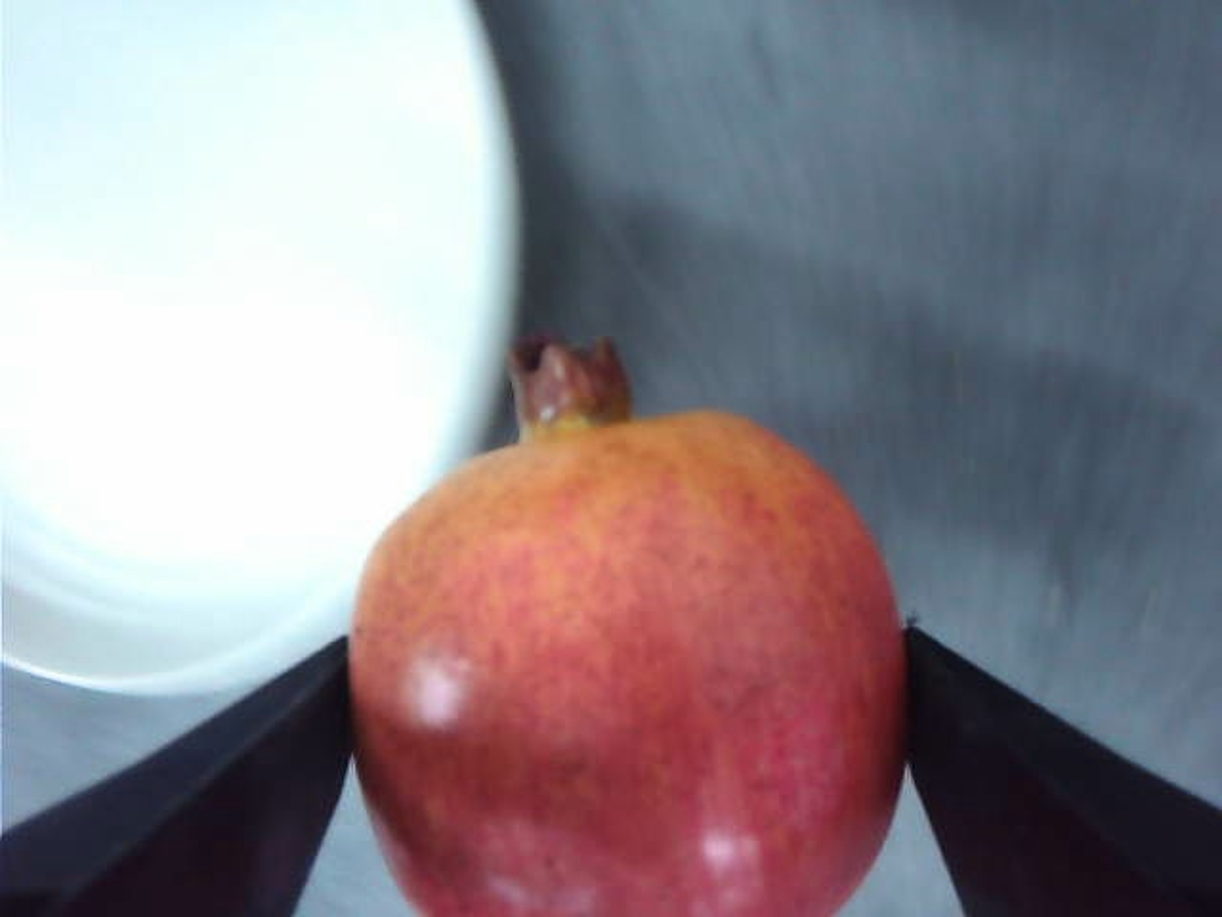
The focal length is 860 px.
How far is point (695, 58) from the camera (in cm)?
16.9
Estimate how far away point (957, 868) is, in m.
0.093
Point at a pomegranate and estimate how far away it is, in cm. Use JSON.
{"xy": [631, 660], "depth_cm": 8.6}
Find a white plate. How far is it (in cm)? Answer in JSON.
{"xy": [231, 325], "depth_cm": 20.0}
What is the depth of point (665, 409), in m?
0.180
